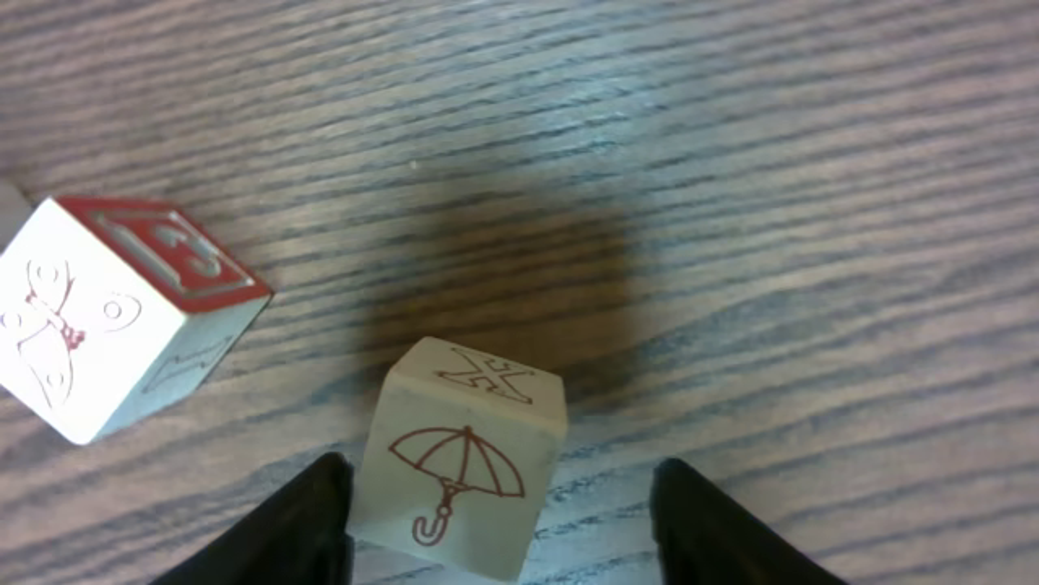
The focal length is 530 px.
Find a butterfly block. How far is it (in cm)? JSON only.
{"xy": [132, 301], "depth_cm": 8.4}
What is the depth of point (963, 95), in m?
0.101
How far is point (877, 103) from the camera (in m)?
0.102
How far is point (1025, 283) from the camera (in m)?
0.104
